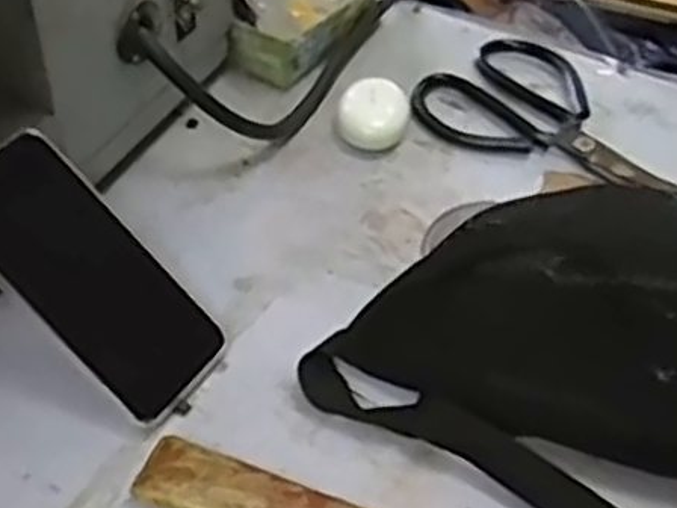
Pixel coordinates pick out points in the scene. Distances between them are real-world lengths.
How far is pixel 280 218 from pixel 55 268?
0.16 metres

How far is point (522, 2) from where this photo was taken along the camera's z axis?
78.60 inches

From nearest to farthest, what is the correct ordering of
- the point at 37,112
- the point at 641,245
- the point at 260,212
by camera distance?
1. the point at 641,245
2. the point at 37,112
3. the point at 260,212

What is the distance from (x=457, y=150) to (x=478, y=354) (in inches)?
7.95

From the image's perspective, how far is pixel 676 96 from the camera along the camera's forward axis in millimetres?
700

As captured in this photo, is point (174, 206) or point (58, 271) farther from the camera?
point (174, 206)

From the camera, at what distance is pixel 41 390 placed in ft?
1.72

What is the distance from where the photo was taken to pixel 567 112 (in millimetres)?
686

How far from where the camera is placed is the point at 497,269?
0.51 metres

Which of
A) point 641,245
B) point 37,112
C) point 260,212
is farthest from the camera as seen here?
point 260,212

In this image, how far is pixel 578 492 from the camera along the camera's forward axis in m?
0.49

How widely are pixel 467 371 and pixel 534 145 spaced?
21.0 cm

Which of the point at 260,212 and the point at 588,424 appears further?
the point at 260,212

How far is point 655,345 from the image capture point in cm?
49.8

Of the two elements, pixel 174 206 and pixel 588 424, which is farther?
pixel 174 206

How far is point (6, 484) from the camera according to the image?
49.7cm

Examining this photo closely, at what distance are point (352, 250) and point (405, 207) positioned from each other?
50mm

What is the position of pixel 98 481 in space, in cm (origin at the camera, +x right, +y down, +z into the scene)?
(-12.3, 11.7, 50.6)

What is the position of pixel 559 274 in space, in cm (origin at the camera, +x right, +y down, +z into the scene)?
(10.3, 1.0, 50.0)

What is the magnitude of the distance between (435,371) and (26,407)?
0.708ft

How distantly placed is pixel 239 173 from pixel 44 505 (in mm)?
261

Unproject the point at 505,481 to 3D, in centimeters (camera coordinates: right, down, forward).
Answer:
(7.8, 10.9, 49.7)

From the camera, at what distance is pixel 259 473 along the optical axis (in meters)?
0.49
